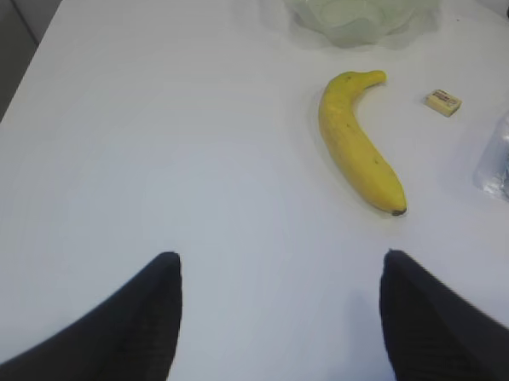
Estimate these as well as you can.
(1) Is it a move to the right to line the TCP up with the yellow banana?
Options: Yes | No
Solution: Yes
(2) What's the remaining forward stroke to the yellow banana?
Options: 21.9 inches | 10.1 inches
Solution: 10.1 inches
